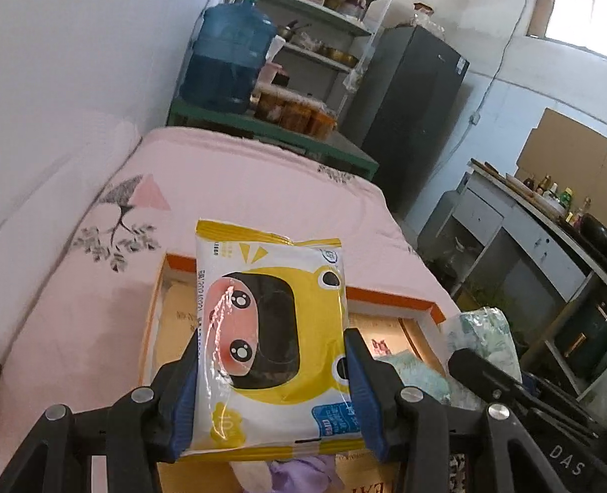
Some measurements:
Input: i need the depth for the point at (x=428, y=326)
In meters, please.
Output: 0.325 meters
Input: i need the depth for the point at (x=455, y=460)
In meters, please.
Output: 0.121 meters
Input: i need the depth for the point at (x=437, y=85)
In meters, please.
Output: 1.848 meters
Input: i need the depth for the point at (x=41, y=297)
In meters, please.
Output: 0.169 meters
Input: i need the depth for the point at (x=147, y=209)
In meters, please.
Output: 0.315 meters
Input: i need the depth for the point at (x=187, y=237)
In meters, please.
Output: 0.303 meters
